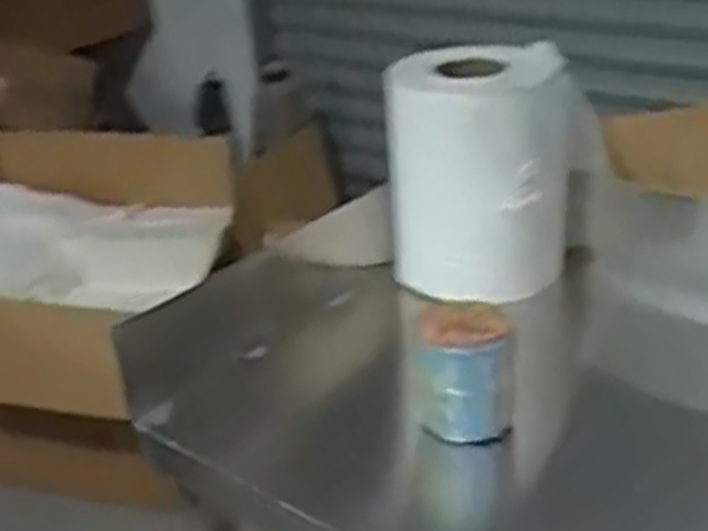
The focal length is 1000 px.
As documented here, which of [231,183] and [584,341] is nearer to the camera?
[584,341]

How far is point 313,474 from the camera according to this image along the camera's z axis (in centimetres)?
133.1

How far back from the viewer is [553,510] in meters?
1.214

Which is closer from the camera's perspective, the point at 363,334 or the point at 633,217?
the point at 633,217

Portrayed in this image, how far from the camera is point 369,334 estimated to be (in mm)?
1181

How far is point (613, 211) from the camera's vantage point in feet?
3.519

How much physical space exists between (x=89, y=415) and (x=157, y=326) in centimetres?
122.9

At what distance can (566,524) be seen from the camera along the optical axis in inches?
48.19

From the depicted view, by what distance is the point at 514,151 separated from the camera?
0.971 meters

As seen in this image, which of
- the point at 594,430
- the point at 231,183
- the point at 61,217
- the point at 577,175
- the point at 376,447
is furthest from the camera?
the point at 231,183

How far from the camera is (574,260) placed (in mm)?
1111

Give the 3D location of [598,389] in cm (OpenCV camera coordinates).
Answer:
(27.9, 14.2, 114.5)

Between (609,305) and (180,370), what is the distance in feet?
1.534

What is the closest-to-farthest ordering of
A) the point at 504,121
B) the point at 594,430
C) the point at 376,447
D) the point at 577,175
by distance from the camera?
the point at 504,121 < the point at 577,175 < the point at 594,430 < the point at 376,447

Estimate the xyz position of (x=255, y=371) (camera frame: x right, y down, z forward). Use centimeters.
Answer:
(-10.3, 11.2, 105.1)

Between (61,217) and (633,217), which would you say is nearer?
(633,217)

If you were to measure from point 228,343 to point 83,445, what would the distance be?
4.295ft

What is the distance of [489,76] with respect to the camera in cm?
96.8

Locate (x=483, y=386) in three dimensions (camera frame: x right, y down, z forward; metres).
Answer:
(0.105, 0.098, 0.812)

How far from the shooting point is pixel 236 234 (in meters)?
2.016

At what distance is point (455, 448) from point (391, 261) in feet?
1.134

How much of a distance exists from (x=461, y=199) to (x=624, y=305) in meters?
0.229

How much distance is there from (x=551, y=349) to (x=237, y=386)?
354 millimetres
